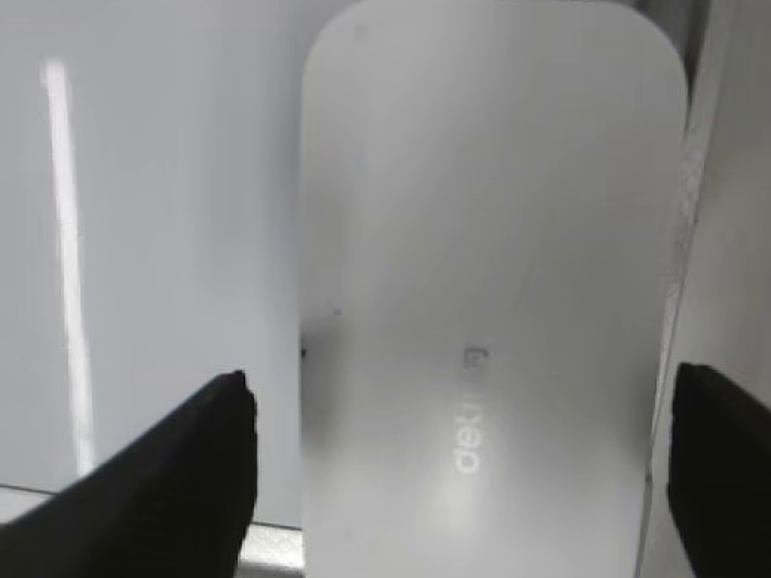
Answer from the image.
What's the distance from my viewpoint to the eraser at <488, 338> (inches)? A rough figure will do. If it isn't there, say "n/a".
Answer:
Approx. 5 inches
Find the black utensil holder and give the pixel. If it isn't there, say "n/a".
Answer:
n/a
